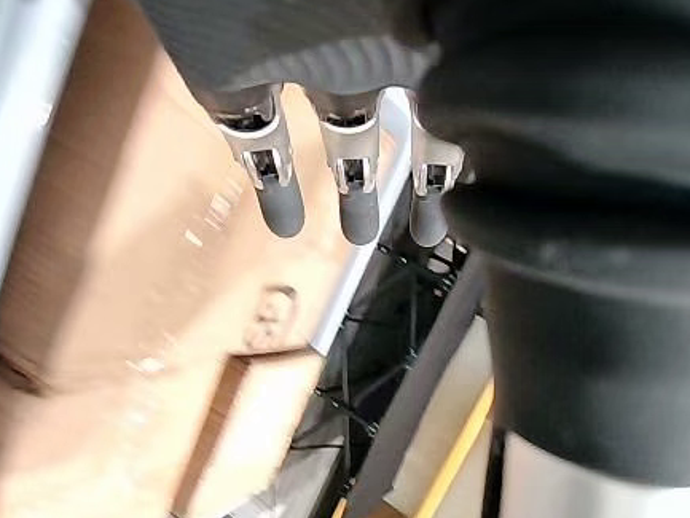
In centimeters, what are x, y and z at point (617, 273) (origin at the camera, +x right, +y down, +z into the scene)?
(2.8, 0.1, 4.7)

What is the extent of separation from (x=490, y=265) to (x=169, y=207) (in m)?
0.28

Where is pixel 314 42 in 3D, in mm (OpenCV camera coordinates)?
(-4, -35, 84)

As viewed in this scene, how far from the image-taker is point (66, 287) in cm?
28.6

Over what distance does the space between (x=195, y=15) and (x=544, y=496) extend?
0.288ft

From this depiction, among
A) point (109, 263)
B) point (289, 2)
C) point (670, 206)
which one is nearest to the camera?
point (670, 206)

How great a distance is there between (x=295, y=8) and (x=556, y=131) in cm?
4.5

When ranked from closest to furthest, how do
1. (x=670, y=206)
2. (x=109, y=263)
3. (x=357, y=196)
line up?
(x=670, y=206)
(x=357, y=196)
(x=109, y=263)

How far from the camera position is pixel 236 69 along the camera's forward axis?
0.318 ft

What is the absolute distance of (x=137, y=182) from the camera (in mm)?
283

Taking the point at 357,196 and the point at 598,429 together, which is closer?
the point at 598,429

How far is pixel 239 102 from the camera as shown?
0.12m

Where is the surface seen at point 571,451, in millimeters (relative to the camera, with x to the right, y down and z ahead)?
(29, 25, 57)

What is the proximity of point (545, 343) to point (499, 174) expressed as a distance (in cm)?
2.2

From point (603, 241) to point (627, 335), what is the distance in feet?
0.04

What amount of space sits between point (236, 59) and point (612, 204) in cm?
7.2

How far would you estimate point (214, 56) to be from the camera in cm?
9.4

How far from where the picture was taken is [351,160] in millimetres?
164

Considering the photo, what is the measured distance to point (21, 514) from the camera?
0.34m

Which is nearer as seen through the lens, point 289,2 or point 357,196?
point 289,2

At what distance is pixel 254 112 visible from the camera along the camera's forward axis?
132mm

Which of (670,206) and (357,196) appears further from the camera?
(357,196)

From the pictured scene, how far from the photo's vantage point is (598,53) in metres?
0.04
